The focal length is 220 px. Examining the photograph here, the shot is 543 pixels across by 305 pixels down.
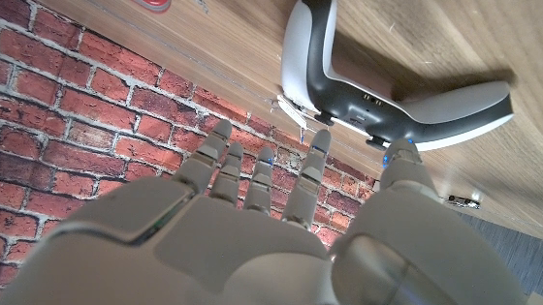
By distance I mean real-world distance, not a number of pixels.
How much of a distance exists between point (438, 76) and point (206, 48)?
288 millimetres

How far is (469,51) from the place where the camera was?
12.9 cm

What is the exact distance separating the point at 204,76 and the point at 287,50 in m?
0.40

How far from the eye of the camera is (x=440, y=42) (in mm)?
132

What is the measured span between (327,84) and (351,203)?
2.684ft

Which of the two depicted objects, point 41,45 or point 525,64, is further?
point 41,45

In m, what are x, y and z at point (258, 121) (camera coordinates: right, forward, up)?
(-0.044, 0.752, 0.098)

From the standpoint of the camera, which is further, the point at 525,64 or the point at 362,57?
the point at 362,57

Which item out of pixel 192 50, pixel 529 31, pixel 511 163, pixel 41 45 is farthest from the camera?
pixel 41 45

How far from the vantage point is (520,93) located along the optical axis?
0.14 m

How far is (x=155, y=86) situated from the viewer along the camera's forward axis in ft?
2.10

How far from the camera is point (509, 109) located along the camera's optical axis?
5.19 inches

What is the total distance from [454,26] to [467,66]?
1.41 inches

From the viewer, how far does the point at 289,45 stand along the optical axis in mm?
151

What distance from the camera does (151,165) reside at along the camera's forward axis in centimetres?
67.8

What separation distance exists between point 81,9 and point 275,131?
1.781ft

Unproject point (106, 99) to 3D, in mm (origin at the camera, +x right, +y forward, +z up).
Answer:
(-451, 601, 134)

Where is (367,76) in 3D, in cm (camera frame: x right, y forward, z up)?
(9.0, 20.2, 6.5)

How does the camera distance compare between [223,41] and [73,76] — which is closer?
[223,41]

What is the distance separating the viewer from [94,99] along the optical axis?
59.3 centimetres

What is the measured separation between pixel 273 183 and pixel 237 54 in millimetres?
502

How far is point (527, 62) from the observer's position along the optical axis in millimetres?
118

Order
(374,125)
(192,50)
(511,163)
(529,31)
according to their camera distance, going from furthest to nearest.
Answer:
1. (192,50)
2. (511,163)
3. (374,125)
4. (529,31)
